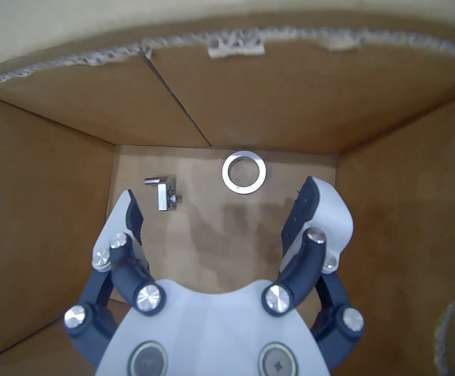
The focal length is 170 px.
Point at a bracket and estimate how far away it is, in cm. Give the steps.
Location: (163, 194)
Endpoints: (158, 176), (169, 210)
Size in pixels = sqrt((169 - 158)^2 + (210 - 176)^2) = 36 px
Real size ≈ 4.3 cm
Distance = focal length * real size / size in pixels = 170 * 4.3 / 36 = 20.3 cm
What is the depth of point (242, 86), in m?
0.090
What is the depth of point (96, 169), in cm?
21.7
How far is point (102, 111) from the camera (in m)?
0.139
